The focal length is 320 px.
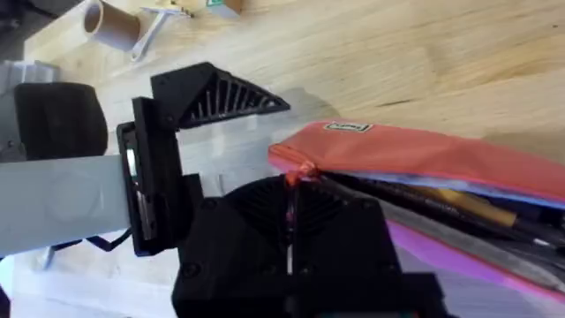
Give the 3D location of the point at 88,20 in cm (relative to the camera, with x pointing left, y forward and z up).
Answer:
(30.3, 49.4, 20.5)

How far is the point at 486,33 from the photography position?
0.262 metres

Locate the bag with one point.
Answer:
(415, 151)

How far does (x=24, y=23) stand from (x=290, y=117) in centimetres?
212.2

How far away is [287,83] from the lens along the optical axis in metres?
0.358

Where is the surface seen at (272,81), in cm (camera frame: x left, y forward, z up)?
(1.6, 36.8, 8.3)

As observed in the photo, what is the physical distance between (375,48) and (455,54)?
70 mm

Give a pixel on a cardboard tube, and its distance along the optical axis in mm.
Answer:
(111, 25), 477 mm

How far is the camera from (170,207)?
0.257 m

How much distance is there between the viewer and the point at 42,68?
24.72 inches

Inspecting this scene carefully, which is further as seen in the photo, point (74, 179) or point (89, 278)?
point (89, 278)

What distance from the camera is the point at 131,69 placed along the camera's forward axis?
1.688ft

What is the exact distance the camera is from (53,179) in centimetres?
20.9

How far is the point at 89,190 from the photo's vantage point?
225 mm

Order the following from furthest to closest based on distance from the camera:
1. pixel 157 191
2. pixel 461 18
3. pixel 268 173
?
pixel 268 173 > pixel 461 18 > pixel 157 191

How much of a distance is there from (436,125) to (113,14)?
47.3 centimetres

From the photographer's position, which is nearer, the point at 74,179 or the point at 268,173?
the point at 74,179

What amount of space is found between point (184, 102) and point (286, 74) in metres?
0.149

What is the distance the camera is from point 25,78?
62.4 centimetres
